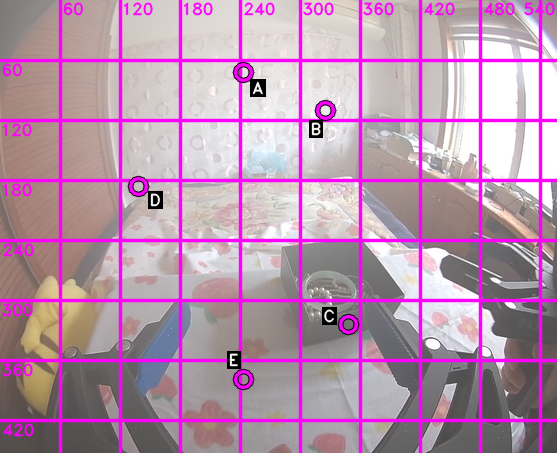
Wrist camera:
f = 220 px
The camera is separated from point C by 0.7 feet.
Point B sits 6.0 feet from the camera.
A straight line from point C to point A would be 6.7 feet long.
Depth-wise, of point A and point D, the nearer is point A.
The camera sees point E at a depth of 0.6 feet.
